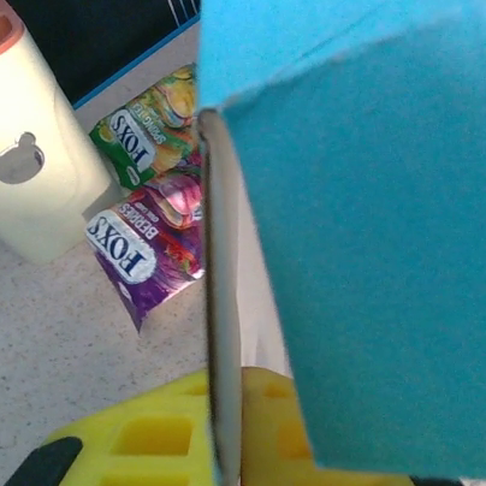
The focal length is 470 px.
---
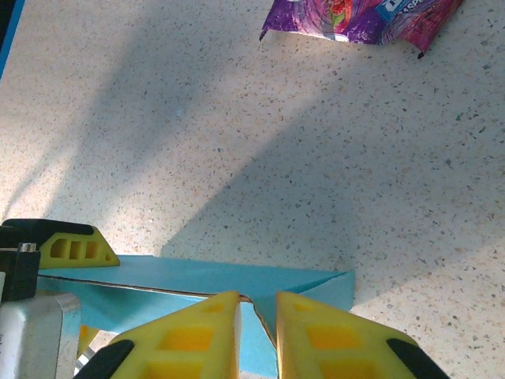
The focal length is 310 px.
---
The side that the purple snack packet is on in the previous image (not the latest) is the left.
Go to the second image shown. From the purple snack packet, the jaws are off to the left as seen in the photo.
